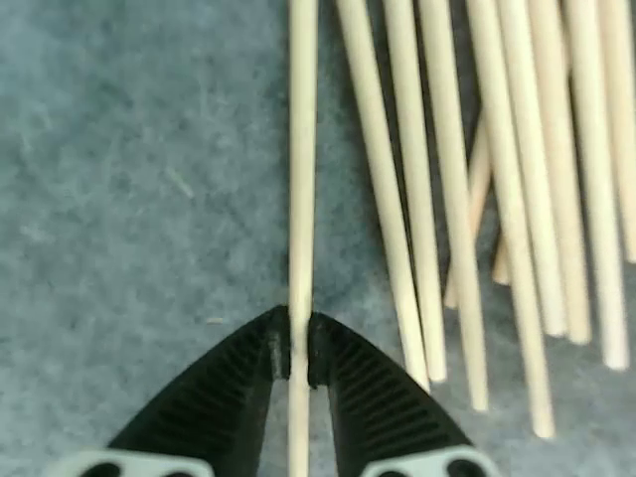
> Of the two, the spot at pixel (605, 311) and the spot at pixel (182, 29), which is closest to the camera?
I'd say the spot at pixel (182, 29).
> In this picture, how far from the camera is the spot at pixel (66, 435)?
Approximately 13.8 cm.
> How far off is the spot at pixel (224, 429) from whoever took this picture?
Maybe 8.4 cm.
> Is it the case that the spot at pixel (314, 434) is closer to the camera than the spot at pixel (515, 239)?
No
> How far is the spot at pixel (17, 275) from where the picture was taken?
That's 11.9 cm.
